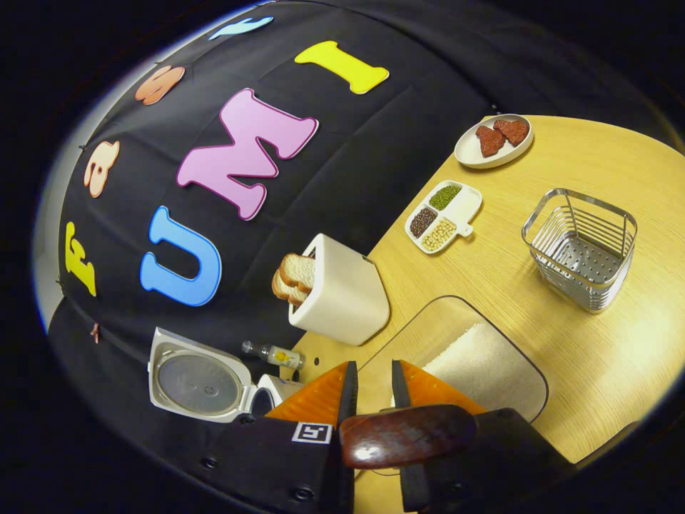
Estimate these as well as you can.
From the look of it, point column 309, row 223 is 64 cm from the camera.
From the look of it, point column 306, row 245 is 66 cm from the camera.
From the look of it, point column 342, row 314 is 38 cm from the camera.
From the look of it, point column 458, row 357 is 24 cm from the camera.
